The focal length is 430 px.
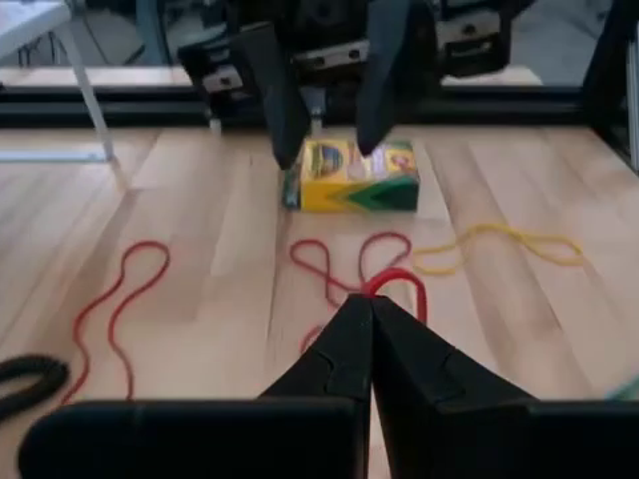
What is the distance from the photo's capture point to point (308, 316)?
0.276 meters

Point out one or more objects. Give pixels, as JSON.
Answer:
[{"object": "red band", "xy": [390, 281]}]

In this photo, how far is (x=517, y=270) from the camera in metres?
0.304

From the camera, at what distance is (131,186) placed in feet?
1.281

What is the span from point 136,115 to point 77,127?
6.7 cm

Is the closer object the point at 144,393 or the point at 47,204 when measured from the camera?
the point at 144,393

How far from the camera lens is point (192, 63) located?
25.5cm

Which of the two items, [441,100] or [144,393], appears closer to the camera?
[144,393]

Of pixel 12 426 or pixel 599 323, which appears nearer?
pixel 12 426

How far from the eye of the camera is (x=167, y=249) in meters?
0.324

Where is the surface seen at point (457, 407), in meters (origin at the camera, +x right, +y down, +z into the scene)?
(0.018, 0.022, 0.055)

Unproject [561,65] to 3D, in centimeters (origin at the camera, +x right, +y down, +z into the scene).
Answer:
(146.0, -105.0, 255.5)

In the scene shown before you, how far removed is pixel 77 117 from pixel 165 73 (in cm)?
17.0

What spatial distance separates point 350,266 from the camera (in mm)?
308

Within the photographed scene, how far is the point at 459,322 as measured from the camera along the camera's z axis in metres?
0.269

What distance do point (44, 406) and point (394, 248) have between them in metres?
0.237

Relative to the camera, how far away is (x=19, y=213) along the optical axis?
1.192ft

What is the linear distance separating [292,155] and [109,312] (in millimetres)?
169
